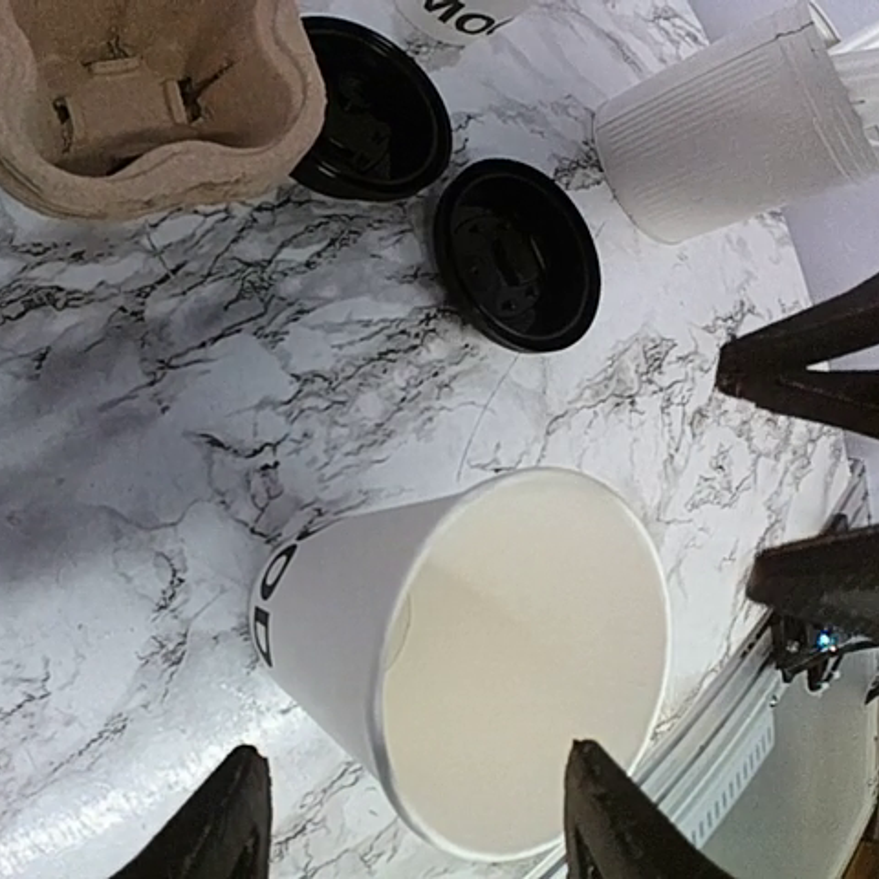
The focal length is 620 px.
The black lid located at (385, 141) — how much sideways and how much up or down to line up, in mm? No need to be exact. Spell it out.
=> Twelve millimetres to the left, then one hundred six millimetres up
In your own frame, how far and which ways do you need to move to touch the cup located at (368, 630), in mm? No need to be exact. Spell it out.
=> Eight millimetres to the left, then fourteen millimetres up, then twenty-one millimetres forward
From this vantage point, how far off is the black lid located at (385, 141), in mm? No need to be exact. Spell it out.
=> Two hundred forty millimetres
